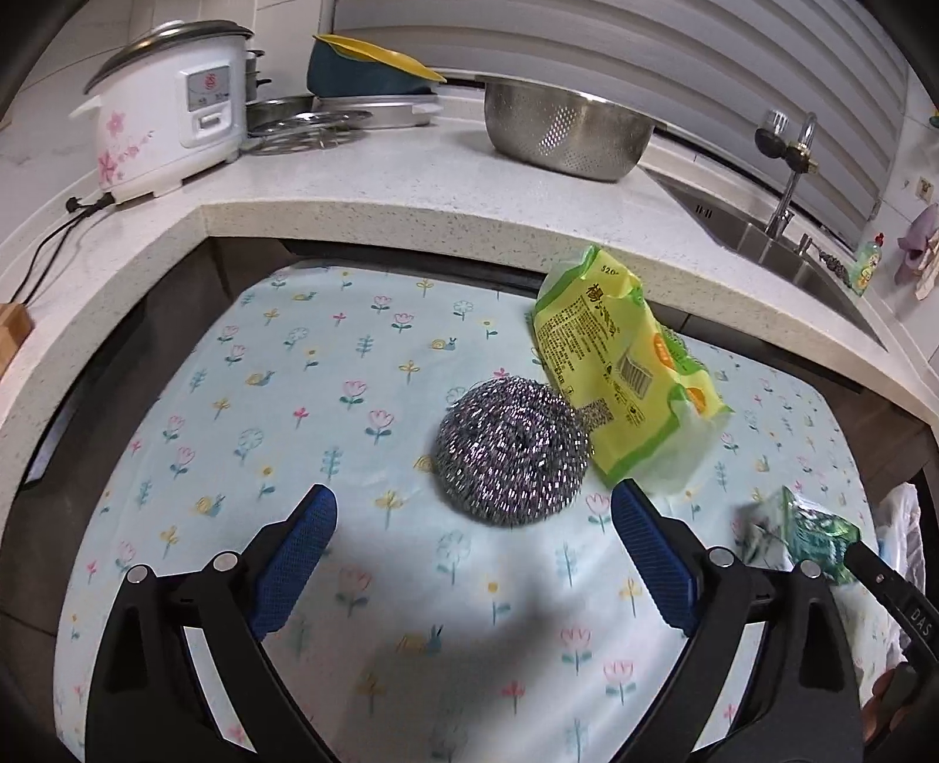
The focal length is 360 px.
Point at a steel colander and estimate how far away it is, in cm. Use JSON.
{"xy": [569, 135], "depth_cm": 34.8}
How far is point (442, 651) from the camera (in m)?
0.128
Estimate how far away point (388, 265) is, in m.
0.313
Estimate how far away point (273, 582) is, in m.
0.066
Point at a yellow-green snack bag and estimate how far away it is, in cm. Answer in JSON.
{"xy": [628, 369], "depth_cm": 18.0}
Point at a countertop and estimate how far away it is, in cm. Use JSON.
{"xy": [410, 194], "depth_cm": 27.5}
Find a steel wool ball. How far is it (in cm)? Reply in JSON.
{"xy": [510, 449], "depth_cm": 16.6}
